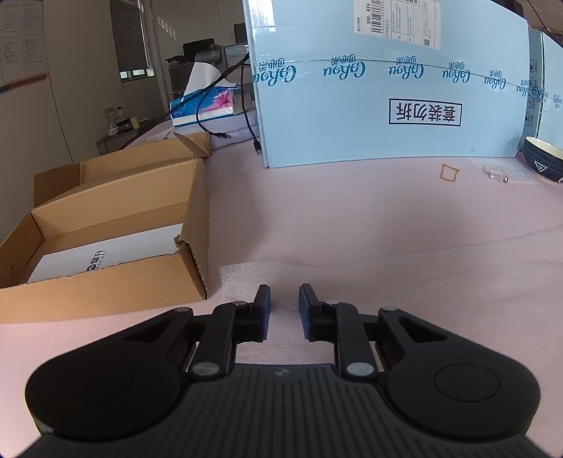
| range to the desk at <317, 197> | 27.2 cm |
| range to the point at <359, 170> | 31.7 cm |
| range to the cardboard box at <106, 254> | 21.1 cm |
